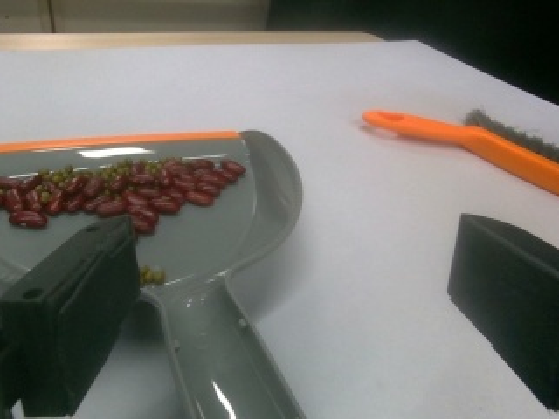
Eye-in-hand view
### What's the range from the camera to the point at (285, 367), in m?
Approximately 0.154m.

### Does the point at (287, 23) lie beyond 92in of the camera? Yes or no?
No.

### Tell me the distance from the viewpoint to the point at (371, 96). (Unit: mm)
Approximately 408mm.

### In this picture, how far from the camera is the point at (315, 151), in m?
Approximately 0.293m.

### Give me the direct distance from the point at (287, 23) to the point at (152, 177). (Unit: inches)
Approximately 60.0in.

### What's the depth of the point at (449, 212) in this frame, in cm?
Approximately 27.0cm.

